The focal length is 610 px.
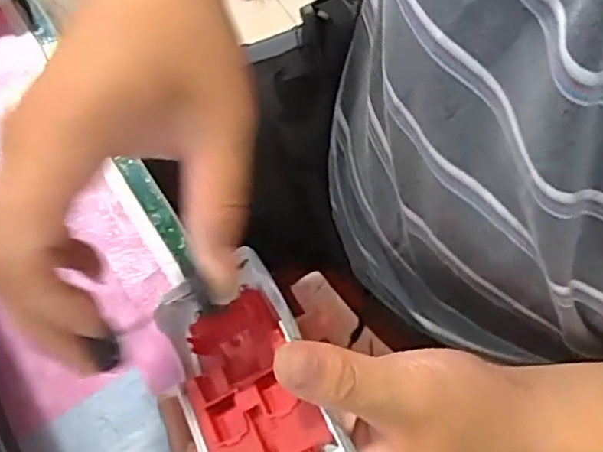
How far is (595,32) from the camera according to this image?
0.19 metres

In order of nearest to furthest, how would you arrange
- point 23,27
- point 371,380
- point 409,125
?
1. point 371,380
2. point 409,125
3. point 23,27

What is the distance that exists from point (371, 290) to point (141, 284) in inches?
6.97

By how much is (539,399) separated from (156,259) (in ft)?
0.70

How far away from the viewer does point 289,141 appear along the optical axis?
0.48 meters

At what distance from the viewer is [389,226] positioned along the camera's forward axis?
0.37m

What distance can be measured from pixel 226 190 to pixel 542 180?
128 mm

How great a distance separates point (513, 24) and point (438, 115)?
0.206 ft

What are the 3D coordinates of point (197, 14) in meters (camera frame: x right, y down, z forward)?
(-0.038, -0.076, 0.215)

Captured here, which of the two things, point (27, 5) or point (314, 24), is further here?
point (314, 24)

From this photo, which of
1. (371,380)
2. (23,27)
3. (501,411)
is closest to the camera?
(371,380)

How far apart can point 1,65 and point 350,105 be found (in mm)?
230

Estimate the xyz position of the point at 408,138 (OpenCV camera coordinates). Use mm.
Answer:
(53, -44, 309)

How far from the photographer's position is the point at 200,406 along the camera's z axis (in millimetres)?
253

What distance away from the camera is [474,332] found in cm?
39.7

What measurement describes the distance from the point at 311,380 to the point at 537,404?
0.371ft

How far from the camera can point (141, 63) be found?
19.3cm

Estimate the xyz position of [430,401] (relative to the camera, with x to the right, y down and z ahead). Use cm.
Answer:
(4.8, 6.5, 23.8)

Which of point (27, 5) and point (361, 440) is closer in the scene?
point (361, 440)

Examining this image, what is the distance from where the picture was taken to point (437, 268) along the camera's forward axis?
0.36m

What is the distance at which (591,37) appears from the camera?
19.5cm

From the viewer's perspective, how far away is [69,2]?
3.874 ft

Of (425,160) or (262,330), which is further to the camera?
(425,160)
